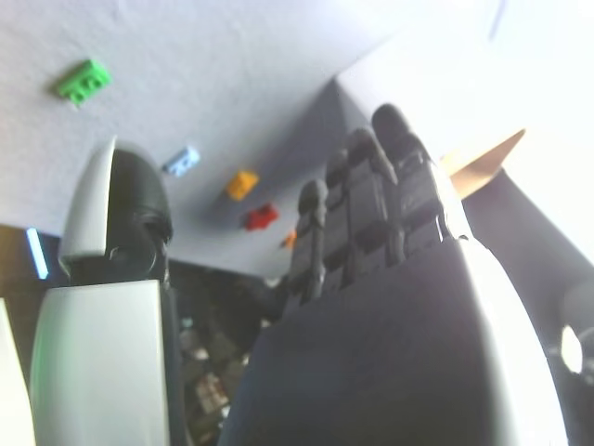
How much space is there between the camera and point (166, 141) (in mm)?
299

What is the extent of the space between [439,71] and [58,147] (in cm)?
35.7

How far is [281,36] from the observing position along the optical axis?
26.9cm

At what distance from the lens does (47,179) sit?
26.5 cm

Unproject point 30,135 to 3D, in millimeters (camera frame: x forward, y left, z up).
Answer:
(226, 218, 77)

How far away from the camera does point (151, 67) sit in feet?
0.766

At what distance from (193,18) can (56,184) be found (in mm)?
193

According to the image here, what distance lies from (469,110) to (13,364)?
0.650 metres

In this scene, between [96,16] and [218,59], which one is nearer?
[96,16]

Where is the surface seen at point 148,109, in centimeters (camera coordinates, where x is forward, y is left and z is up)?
(26.1, 14.5, 11.0)

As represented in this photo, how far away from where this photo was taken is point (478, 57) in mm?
306

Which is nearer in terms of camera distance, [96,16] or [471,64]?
[96,16]

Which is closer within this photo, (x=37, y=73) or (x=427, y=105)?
(x=37, y=73)

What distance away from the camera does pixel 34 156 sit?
0.241 meters

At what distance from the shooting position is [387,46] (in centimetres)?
33.4

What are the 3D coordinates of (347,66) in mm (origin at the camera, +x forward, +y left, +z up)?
(340, -33, 190)

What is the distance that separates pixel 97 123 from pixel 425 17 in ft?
1.127

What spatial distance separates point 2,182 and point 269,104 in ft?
0.803

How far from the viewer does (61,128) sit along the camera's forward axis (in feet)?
0.771

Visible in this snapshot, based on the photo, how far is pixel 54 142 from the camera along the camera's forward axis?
9.47 inches

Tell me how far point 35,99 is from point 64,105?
0.056 ft
